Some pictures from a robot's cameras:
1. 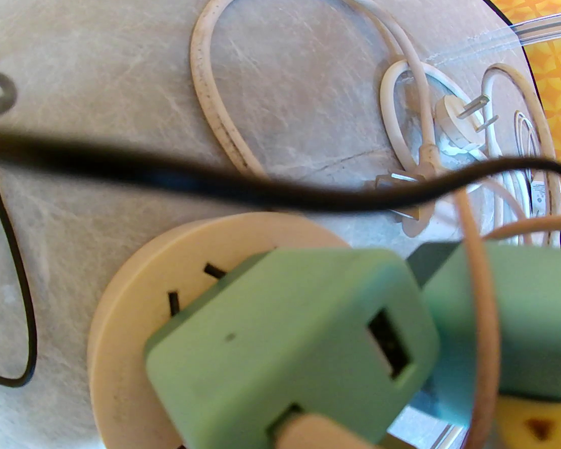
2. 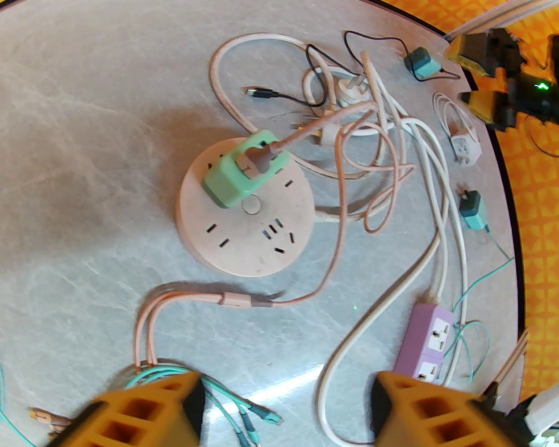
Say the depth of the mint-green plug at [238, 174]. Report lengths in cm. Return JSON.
{"result_cm": 16.2}
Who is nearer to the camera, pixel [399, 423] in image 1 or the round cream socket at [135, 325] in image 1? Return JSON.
{"result": "round cream socket at [135, 325] in image 1"}
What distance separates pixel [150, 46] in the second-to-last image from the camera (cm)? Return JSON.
{"result_cm": 10.0}
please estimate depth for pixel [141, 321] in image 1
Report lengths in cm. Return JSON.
{"result_cm": 7.2}
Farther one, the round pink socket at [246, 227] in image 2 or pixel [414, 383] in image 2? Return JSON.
{"result": "round pink socket at [246, 227] in image 2"}
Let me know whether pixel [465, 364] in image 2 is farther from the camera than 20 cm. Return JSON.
{"result": true}
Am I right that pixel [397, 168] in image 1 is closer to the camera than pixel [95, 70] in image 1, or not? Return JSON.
{"result": false}
